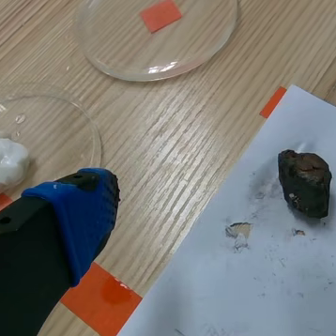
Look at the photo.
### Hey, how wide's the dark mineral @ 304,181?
1.9 centimetres or so.

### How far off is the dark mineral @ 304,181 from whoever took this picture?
13.4 centimetres from the camera.

